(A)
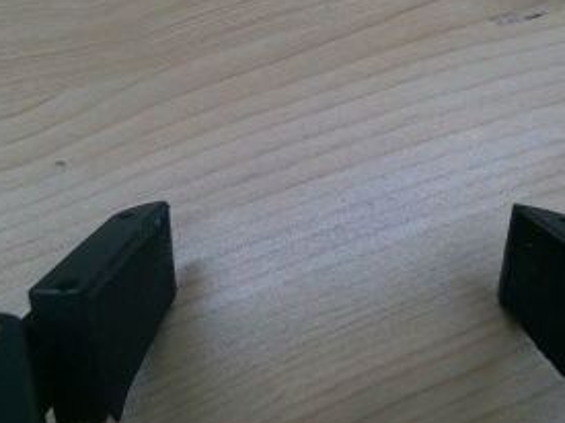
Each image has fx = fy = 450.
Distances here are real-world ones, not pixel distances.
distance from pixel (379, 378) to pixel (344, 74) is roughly 3.4 inches
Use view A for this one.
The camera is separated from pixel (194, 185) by 4.6 inches.
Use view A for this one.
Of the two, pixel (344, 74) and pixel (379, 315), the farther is pixel (344, 74).
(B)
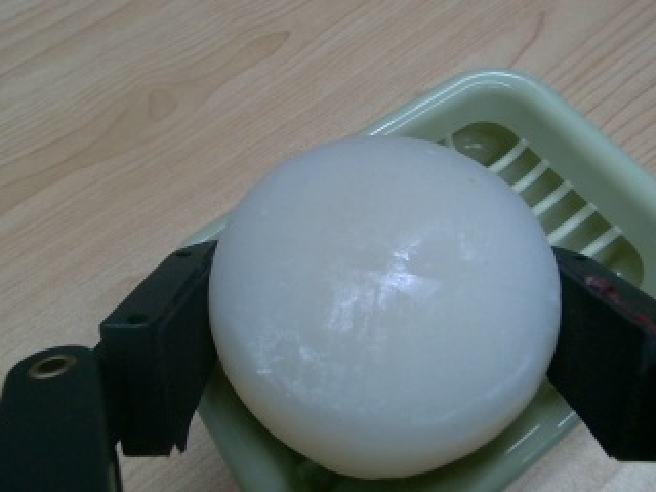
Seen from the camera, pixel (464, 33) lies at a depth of 6.9 inches.
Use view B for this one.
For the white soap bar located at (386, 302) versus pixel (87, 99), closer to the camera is the white soap bar located at (386, 302).
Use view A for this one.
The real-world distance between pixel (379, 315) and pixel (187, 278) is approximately 1.8 inches.
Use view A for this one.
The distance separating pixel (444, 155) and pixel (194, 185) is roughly 2.7 inches.
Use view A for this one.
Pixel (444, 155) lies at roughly 4.7 inches from the camera.
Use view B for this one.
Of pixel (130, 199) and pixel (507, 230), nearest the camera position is pixel (507, 230).
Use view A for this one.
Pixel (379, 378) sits 3.7 inches from the camera.
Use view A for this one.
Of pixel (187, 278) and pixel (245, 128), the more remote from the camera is pixel (245, 128).
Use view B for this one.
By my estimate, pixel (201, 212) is 5.9 inches from the camera.
